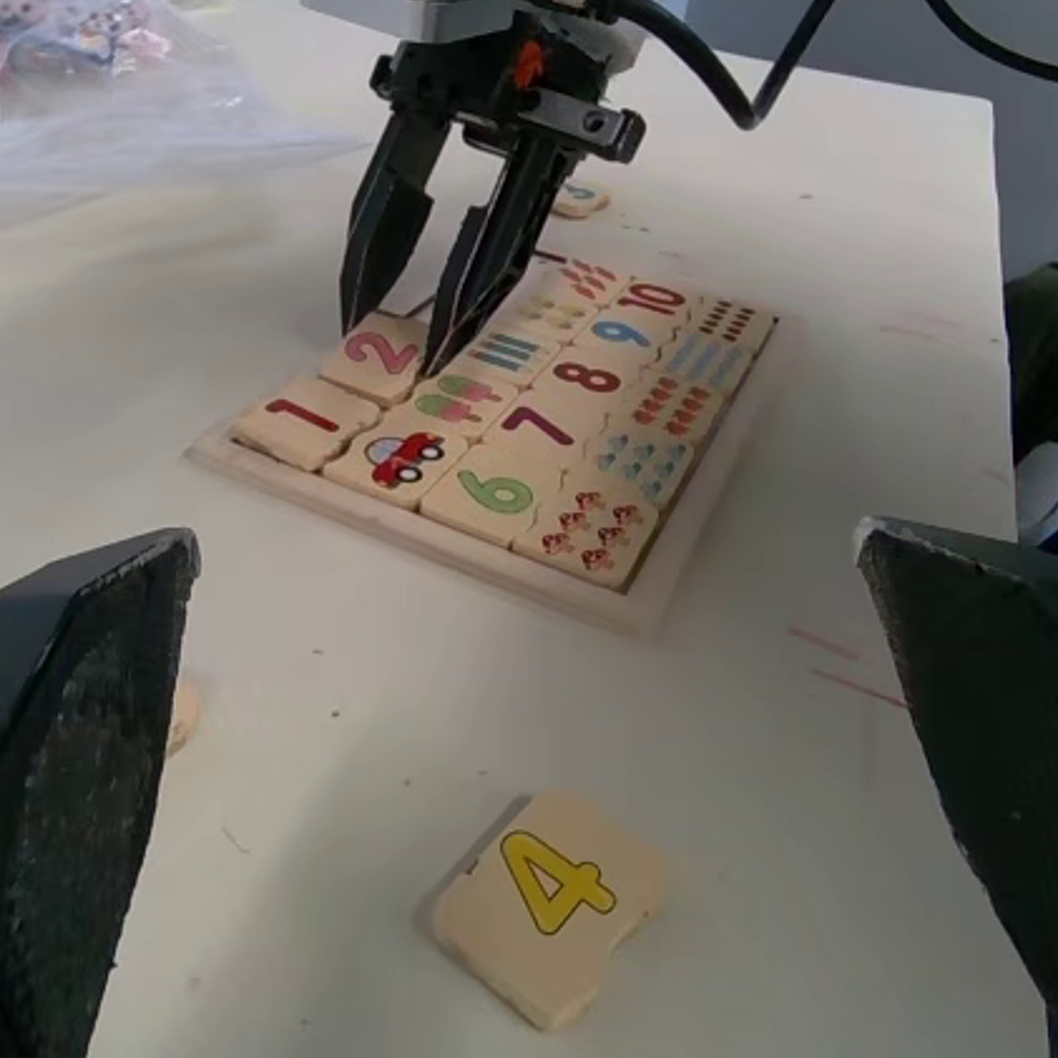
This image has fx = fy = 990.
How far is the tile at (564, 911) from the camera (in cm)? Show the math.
Actual size ≈ 2.6 cm
Edge pixels: (486, 846), (612, 951)
Size in the image = √((612 - 486)² + (951 - 846)²) = 164 px
Depth = focal length × actual size / size in the image = 990 × 2.6 / 164 = 15.7 cm
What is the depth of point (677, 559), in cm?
25.1
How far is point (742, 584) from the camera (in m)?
0.247
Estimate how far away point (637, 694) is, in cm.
21.2
